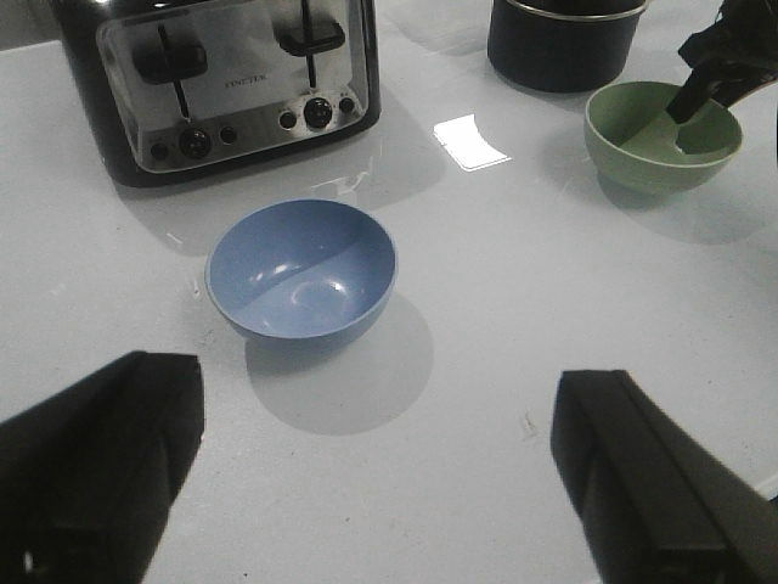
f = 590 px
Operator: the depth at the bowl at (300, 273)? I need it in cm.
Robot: 47.7 cm.
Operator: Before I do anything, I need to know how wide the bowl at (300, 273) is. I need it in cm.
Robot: 13.1 cm.
